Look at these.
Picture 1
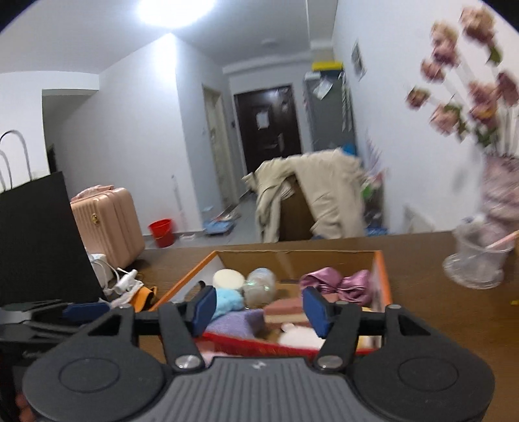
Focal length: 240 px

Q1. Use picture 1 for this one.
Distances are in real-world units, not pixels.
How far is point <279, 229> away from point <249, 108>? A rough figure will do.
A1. 4.0 m

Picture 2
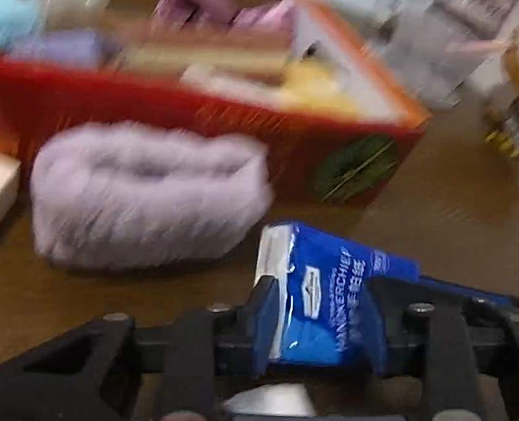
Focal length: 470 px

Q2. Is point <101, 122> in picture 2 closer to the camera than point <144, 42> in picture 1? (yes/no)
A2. yes

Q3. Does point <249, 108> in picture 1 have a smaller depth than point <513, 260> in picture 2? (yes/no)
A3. no

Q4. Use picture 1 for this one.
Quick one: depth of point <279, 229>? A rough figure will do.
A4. 1.2 m

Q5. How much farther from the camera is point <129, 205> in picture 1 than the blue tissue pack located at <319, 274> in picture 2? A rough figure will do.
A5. 0.5 m

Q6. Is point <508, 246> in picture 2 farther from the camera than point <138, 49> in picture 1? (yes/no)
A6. no

